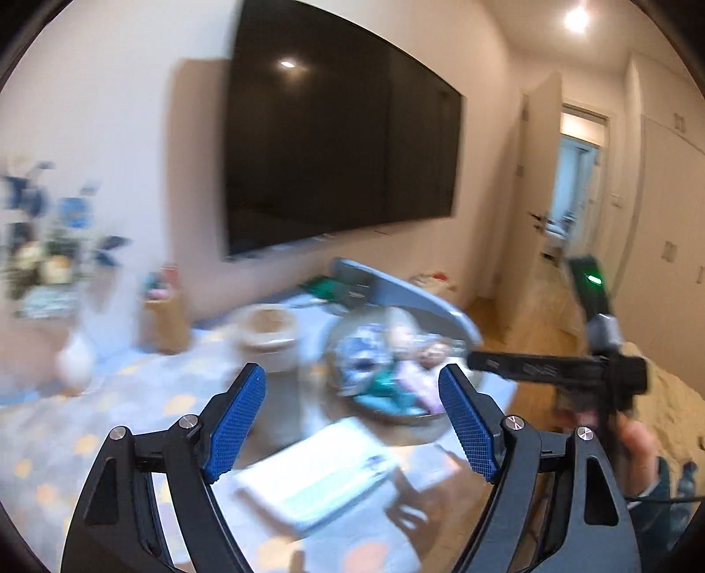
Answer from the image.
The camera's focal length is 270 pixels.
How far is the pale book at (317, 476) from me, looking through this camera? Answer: 22.5 centimetres.
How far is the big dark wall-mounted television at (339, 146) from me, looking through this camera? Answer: 52.9 centimetres.
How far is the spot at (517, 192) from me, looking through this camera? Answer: 183.6 centimetres.
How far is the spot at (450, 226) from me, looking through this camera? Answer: 135.4 centimetres.
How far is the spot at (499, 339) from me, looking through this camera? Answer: 191.1 centimetres.
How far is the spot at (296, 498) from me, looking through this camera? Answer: 20.0 centimetres.
